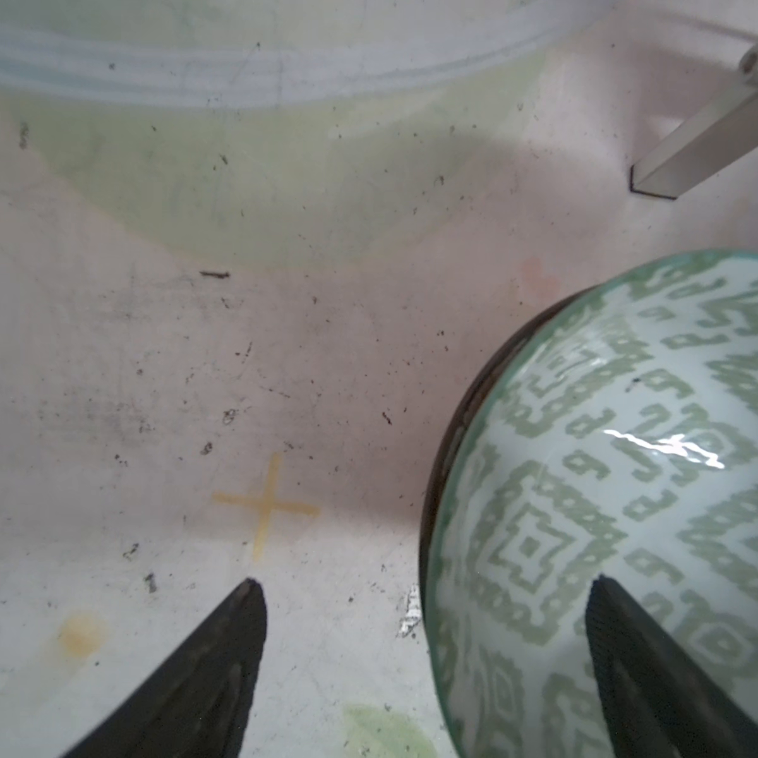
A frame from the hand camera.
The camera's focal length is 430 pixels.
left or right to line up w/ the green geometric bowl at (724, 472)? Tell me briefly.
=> In this image, the green geometric bowl at (724, 472) sits on the gripper's right.
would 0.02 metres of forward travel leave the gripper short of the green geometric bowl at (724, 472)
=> yes
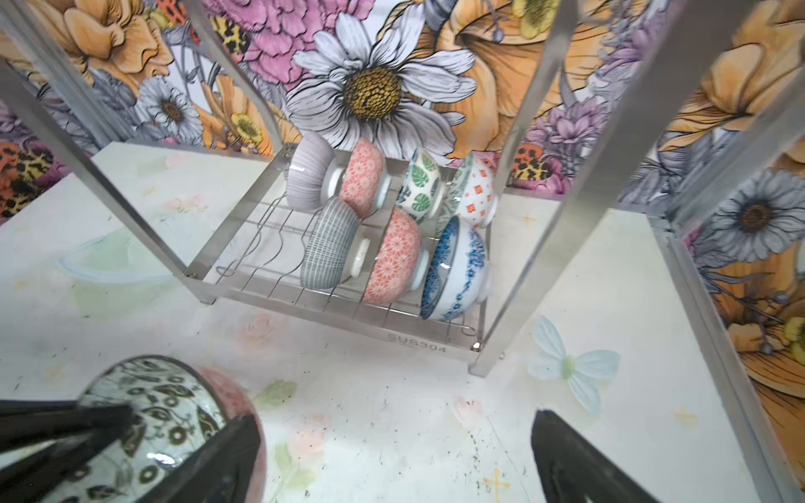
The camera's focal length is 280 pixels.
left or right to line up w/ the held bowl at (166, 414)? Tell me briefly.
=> In this image, the held bowl at (166, 414) sits on the gripper's left.
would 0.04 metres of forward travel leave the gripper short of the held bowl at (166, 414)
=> yes
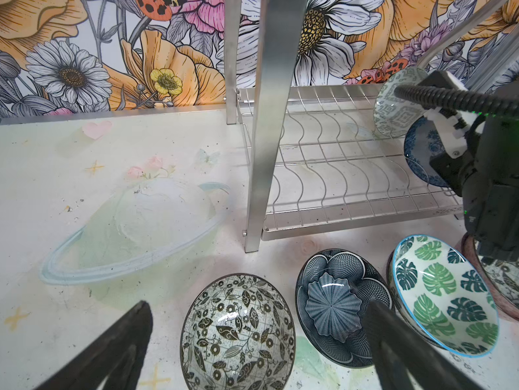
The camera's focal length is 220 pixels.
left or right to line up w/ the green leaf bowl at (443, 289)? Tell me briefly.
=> In this image, the green leaf bowl at (443, 289) sits on the gripper's right.
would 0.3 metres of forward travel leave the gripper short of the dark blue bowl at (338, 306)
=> no
